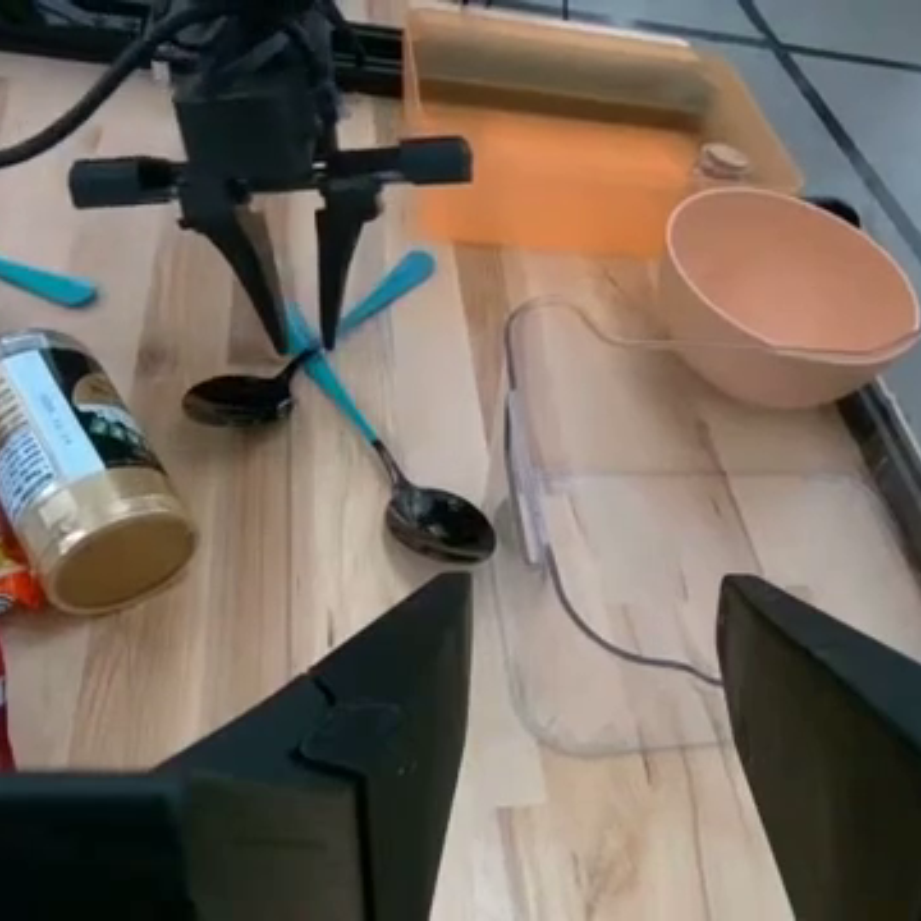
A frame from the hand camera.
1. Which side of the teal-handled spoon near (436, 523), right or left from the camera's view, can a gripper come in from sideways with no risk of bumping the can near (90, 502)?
Right.
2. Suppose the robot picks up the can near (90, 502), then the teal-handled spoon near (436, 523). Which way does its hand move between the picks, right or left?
Right.
